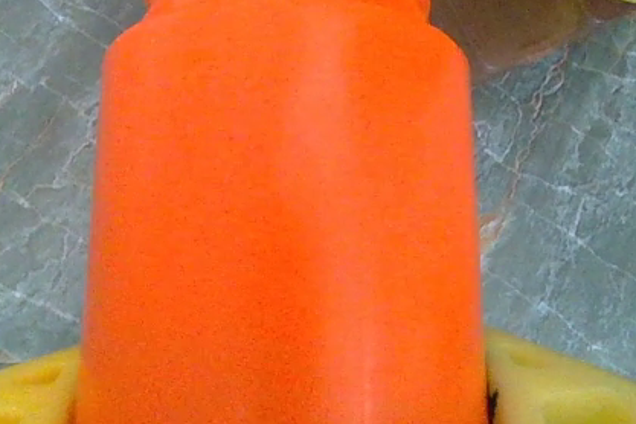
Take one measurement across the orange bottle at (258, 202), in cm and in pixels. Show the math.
Actual span: about 4.6 cm
Endpoints: (95, 202), (475, 202)
Apparent span = 475 - 95 = 380 px
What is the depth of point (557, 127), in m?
0.148
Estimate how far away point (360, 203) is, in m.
0.062
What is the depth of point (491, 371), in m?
0.074
